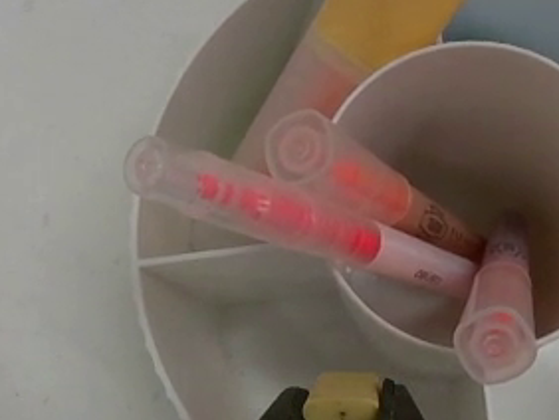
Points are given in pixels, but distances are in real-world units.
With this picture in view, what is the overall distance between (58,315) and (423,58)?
0.554 feet

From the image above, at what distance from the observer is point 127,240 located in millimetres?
273

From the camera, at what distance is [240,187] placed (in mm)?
111

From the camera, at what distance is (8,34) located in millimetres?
299

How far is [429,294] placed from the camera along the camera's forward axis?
15.6 cm

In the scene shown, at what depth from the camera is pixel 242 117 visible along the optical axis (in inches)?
7.70

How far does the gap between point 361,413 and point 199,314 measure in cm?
10.0

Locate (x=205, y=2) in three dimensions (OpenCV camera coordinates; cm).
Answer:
(-2.5, -7.2, 29.2)

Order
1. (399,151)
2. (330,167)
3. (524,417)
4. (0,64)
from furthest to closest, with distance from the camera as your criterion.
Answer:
(0,64) → (524,417) → (399,151) → (330,167)

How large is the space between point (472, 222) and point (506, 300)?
62 millimetres

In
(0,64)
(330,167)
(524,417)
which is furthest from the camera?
(0,64)

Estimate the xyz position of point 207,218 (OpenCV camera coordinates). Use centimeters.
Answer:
(-1.0, 0.1, 11.0)

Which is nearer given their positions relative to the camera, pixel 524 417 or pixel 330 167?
pixel 330 167

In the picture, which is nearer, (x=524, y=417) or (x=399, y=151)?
(x=399, y=151)

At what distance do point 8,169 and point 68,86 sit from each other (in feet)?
0.117

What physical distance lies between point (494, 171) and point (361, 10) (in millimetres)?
47

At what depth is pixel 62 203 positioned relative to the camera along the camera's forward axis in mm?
280

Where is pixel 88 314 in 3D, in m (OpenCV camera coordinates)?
(-0.063, 0.035, 0.269)

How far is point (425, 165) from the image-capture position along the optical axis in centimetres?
17.8

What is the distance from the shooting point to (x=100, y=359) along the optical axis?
10.40 inches

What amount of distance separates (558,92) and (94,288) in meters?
0.175

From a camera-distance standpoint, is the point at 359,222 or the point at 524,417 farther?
the point at 524,417

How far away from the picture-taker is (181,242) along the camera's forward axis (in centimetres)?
18.3
